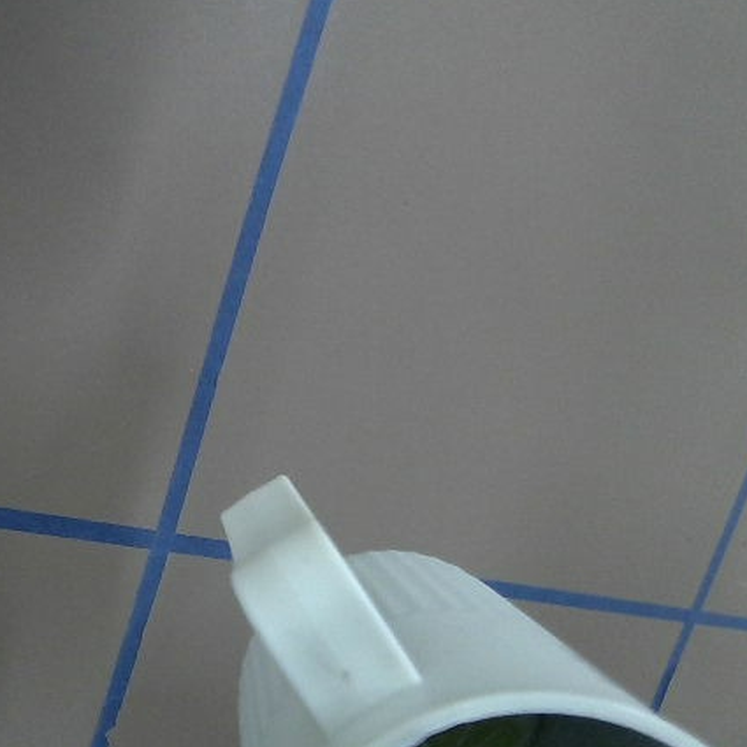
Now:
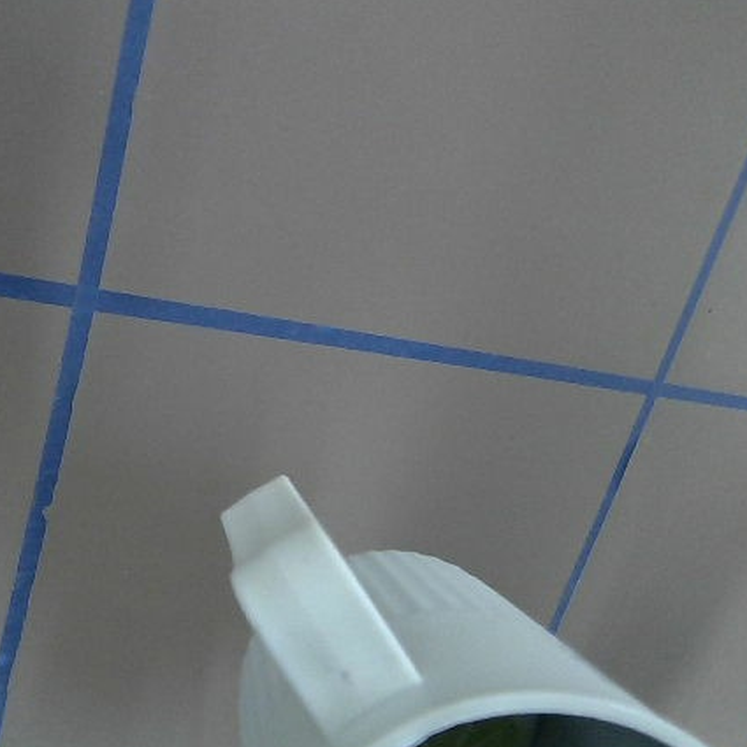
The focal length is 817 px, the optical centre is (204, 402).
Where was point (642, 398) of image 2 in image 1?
[680, 625]
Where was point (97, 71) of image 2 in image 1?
[189, 353]
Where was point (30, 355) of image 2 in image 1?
[109, 592]
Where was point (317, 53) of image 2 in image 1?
[379, 333]
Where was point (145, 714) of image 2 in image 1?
out of view
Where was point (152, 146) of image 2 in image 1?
[230, 412]
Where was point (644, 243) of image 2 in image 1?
[678, 485]
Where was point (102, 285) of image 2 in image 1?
[179, 529]
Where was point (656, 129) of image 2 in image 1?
[687, 385]
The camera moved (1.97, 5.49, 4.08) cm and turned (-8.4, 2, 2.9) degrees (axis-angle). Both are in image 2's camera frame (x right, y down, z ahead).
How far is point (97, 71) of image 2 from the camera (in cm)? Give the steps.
In image 1: (189, 353)
Lens distortion: small
Corrected for the turn = (189, 353) rotated by (8.4, -2, -2.9) degrees = (154, 232)
Parallax in y = 232 - 71 = 161 px
Pixels from centre = 232 - 402 = -170 px
Depth = (focal length × move down - pixels from centre × move ahead) / parallax = (817 × 5.49 - (-170) × 4.08) / 161 = (4485.33 - (-693.6)) / 161 = 5178.93 / 161 = 32.2 cm
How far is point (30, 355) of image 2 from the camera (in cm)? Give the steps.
In image 1: (109, 592)
Lens distortion: small
Corrected for the turn = (109, 592) rotated by (8.4, -2, -2.9) degrees = (89, 475)
Parallax in y = 475 - 355 = 120 px
Pixels from centre = 475 - 402 = 73 px
Depth = (focal length × move down - pixels from centre × move ahead) / parallax = (817 × 5.49 - 73 × 4.08) / 120 = (4485.33 - 297.84) / 120 = 4187.49 / 120 = 34.9 cm
